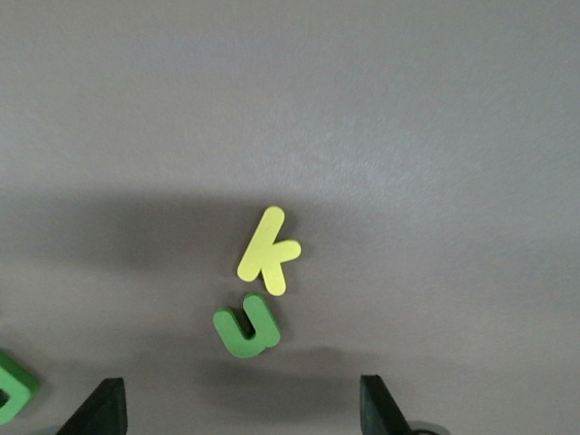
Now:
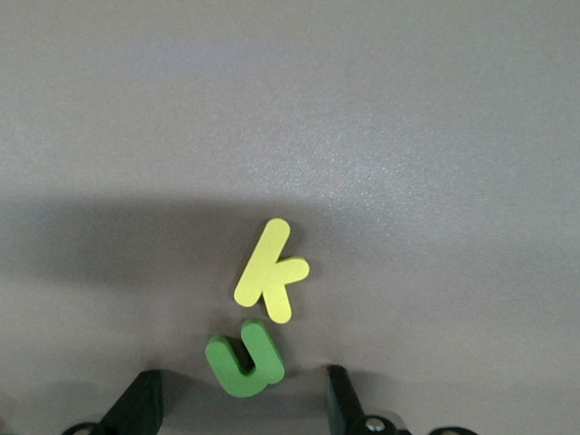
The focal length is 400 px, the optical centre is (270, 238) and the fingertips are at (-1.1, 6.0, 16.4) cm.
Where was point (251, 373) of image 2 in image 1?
[252, 338]
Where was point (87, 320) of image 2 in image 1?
[112, 292]
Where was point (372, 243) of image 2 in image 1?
[355, 228]
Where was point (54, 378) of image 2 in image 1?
[85, 343]
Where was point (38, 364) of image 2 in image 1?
[72, 330]
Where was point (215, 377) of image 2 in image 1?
[222, 342]
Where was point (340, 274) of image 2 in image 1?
[329, 255]
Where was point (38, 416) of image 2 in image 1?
[72, 374]
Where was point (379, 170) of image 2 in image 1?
[362, 165]
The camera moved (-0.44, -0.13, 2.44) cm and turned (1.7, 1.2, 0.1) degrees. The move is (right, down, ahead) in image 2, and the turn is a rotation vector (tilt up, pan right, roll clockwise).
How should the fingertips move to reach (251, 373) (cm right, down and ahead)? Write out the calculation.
Same point in image 1: (252, 338)
Lens distortion: small
Without the rotation = (252, 338) rotated by (-1.7, -1.2, -0.1) degrees = (244, 351)
Parallax in y = 351 - 373 = -22 px
Pixels from centre = 351 - 238 = 113 px
Depth = (focal length * move down - pixels from centre * move ahead) / parallax = (400 * (-0.13) - 113 * 2.44) / (-22) = (-52 - 275.72) / (-22) = -327.72 / (-22) = 14.9 cm
Right of the camera = (x - centre x) * depth / focal length = (251 - 270) * 14.9 / 400 = -0.7 cm
Down from the camera = (y - centre y) * depth / focal length = (373 - 238) * 14.9 / 400 = 5.0 cm
From the fingertips = (right, down, depth) - fingertips = (-0.7, 5.0, 14.9) - (-1.1, 6.0, 16.4) = (0.4, -1.0, -1.5) cm
Between the fingers? maybe
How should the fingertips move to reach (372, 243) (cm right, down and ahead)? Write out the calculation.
Same point in image 1: (355, 228)
Lens distortion: small
Without the rotation = (355, 228) rotated by (-1.7, -1.2, -0.1) degrees = (346, 240)
Parallax in x = 346 - 372 = -26 px
Pixels from centre = 346 - 270 = 76 px
Depth = (focal length * move right - pixels from centre * move ahead) / parallax = (400 * (-0.44) - 76 * 2.44) / (-26) = (-176 - 185.44) / (-26) = -361.44 / (-26) = 13.9 cm
Right of the camera = (x - centre x) * depth / focal length = (372 - 270) * 13.9 / 400 = 3.5 cm
Down from the camera = (y - centre y) * depth / focal length = (243 - 238) * 13.9 / 400 = 0.2 cm
From the fingertips = (right, down, depth) - fingertips = (3.5, 0.2, 13.9) - (-1.1, 6.0, 16.4) = (4.6, -5.8, -2.5) cm
Between the fingers? no
